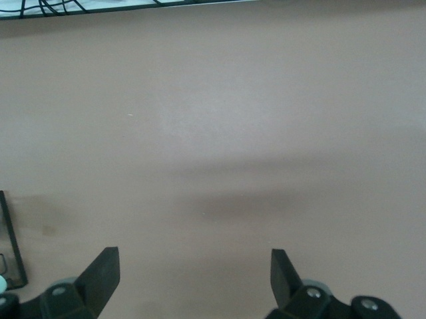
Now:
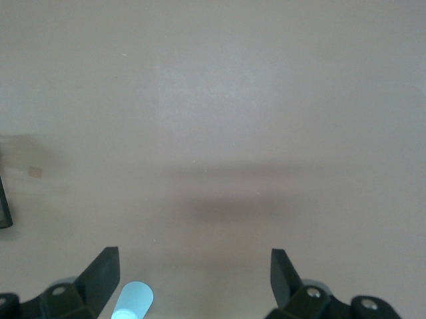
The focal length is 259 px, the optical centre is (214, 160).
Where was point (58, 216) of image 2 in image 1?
[72, 272]
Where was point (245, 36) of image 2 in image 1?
[247, 90]
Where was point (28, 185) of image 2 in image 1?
[42, 243]
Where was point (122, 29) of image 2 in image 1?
[128, 91]
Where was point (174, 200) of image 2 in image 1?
[186, 252]
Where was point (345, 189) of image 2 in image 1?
[357, 233]
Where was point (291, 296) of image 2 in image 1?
on the gripper
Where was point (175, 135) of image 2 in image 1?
[184, 189]
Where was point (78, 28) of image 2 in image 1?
[86, 93]
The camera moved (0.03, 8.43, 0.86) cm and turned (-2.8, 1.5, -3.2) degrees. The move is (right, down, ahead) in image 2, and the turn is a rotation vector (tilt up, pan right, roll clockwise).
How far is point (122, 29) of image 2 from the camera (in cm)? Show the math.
In image 1: (128, 91)
Lens distortion: small
With the camera's turn undone = (128, 91) rotated by (2.8, -1.5, 3.2) degrees = (124, 72)
Disparity in y = 72 - 29 = 43 px
Pixels from centre = 72 - 160 = -88 px
Depth = (focal length · move down - pixels from centre · move ahead) / disparity = (259 · 8.43 - (-88) · 0.86) / 43 = (2183.37 - (-75.68)) / 43 = 2259.05 / 43 = 52.5 cm
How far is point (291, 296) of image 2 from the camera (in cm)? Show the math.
In image 1: it moves with the camera, so can't triangulate
Estimated depth ≈ 11.3 cm
